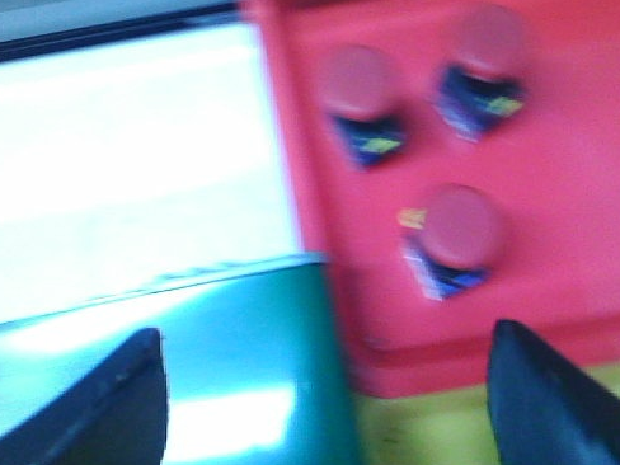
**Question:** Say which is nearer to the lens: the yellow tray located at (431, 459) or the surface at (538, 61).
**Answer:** The yellow tray located at (431, 459).

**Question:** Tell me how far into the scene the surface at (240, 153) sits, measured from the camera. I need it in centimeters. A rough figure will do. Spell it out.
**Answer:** Thirty-seven centimetres.

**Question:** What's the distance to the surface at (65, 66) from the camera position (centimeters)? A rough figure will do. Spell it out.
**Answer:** Thirty-nine centimetres.

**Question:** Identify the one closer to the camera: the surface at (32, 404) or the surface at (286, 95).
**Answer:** The surface at (32, 404).

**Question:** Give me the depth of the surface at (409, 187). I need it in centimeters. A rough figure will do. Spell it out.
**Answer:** Thirty-five centimetres.

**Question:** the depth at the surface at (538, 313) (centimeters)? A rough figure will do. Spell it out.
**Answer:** Thirty-three centimetres.

